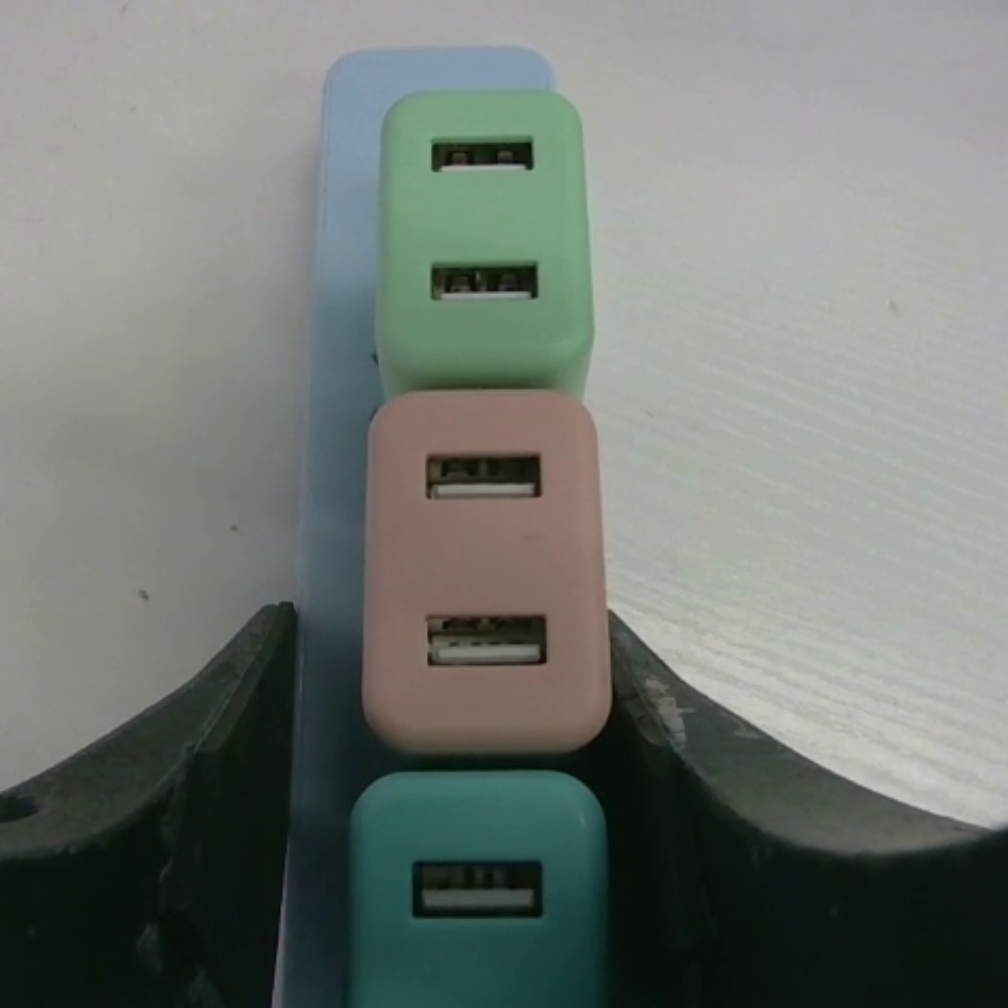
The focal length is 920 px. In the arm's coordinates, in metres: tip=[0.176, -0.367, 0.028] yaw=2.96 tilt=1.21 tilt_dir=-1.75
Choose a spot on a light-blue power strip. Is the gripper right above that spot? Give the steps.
Light-blue power strip: pixel (339, 756)
Going straight down, the gripper lands at: (444, 628)
Gap right in the image: about -0.014 m
Gap up in the image: about -0.021 m
Image right, in the arm's axes = (cos(yaw), sin(yaw)) = (cos(2.96), sin(2.96)) = (-0.984, 0.181)
Image up, in the arm's axes = (-sin(yaw), cos(yaw)) = (-0.181, -0.984)
Move = gap right * image right + gap up * image up = -0.014 * (-0.984, 0.181) + (-0.021) * (-0.181, -0.984) = (0.018, 0.018) m
Goal = tip + move = (0.176, -0.367) + (0.018, 0.018) = (0.194, -0.349) m
Distance to move = sqrt(0.018^2 + 0.018^2) = 0.025 m
Lined up (within 0.02 m)? 0.025 >= 0.02, so no
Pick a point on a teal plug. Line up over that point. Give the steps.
Teal plug: pixel (477, 845)
Going straight down, the gripper lands at: (444, 628)
Gap right in the image: about 0.003 m
Gap up in the image: about -0.033 m
Image right, in the arm's axes = (cos(yaw), sin(yaw)) = (cos(2.96), sin(2.96)) = (-0.984, 0.181)
Image up, in the arm's axes = (-sin(yaw), cos(yaw)) = (-0.181, -0.984)
Move = gap right * image right + gap up * image up = 0.003 * (-0.984, 0.181) + (-0.033) * (-0.181, -0.984) = (0.003, 0.033) m
Goal = tip + move = (0.176, -0.367) + (0.003, 0.033) = (0.179, -0.334) m
Distance to move = sqrt(0.003^2 + 0.033^2) = 0.033 m
Already lined up (within 0.02 m)? 0.033 >= 0.02, so no
